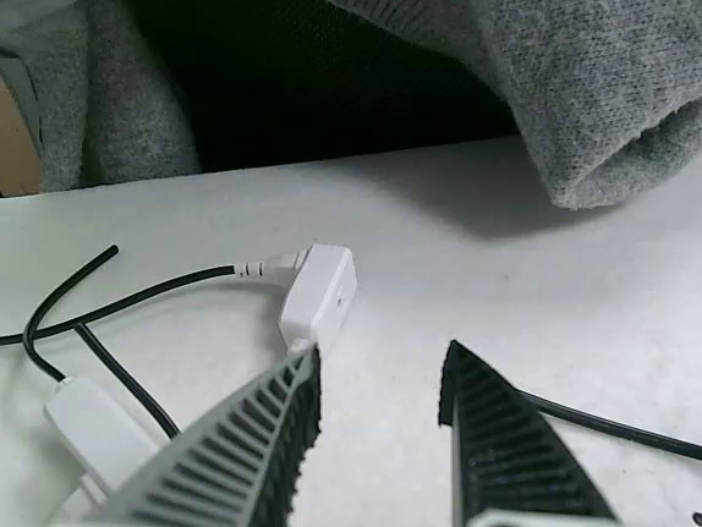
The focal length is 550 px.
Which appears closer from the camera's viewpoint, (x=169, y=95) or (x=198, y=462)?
(x=198, y=462)

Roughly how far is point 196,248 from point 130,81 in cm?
12.9

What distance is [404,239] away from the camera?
278 mm

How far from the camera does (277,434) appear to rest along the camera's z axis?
0.335 feet

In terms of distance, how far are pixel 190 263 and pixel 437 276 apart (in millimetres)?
129

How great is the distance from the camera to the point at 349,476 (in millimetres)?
201

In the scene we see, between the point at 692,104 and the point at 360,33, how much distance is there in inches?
7.26

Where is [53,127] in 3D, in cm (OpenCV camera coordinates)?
(-17.4, -7.9, 32.1)

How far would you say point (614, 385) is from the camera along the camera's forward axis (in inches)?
8.33

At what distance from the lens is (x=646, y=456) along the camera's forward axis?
7.63 inches

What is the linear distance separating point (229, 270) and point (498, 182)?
150 mm

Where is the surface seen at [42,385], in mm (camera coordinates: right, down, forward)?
(-140, 55, 252)

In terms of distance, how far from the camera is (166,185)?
1.103ft

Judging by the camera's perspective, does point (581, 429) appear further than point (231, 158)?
No

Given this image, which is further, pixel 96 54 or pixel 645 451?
pixel 96 54

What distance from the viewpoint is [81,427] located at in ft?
0.644

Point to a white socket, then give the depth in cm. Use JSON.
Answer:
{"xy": [318, 291], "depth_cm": 23.6}

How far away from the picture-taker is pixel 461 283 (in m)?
0.254
